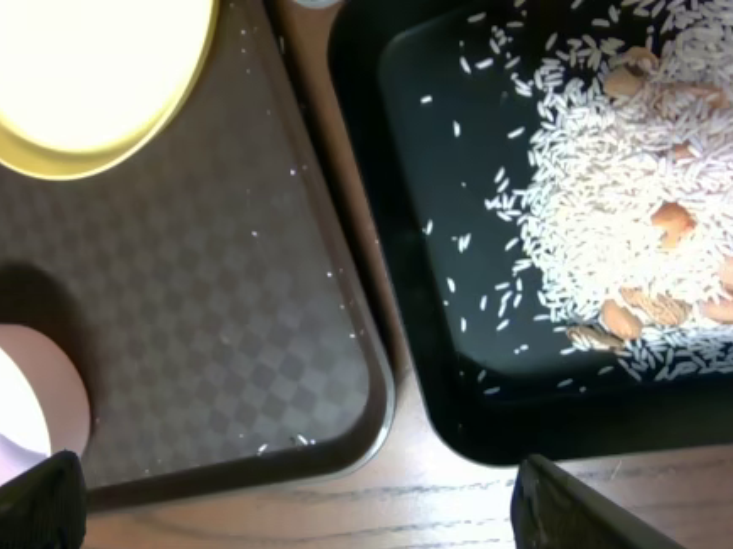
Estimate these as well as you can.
the yellow plate near column 66, row 75 relative offset (hand frame) (meters; count left and up and forward as positive) = (0.12, 0.06, 0.24)
tool-frame planar fingertip move to the black tray near column 401, row 41 (meters; count left and up as positive) = (-0.04, 0.08)
the black tray near column 401, row 41 approach depth from the fingertips (meters) = 0.18
